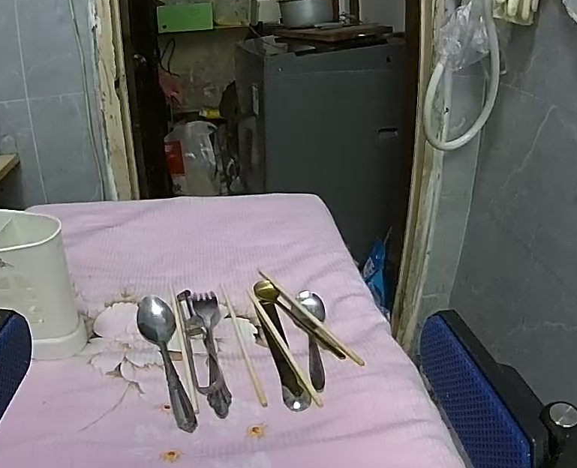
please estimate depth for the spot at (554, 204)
30.6 inches

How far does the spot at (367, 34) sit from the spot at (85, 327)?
48.4 inches

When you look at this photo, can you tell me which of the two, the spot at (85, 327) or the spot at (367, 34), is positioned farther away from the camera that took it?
The spot at (367, 34)

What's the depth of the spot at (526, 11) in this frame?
27.6 inches

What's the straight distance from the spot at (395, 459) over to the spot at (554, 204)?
26.3 inches

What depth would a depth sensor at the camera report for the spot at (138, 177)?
40.5 inches

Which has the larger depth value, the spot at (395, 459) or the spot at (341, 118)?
The spot at (341, 118)

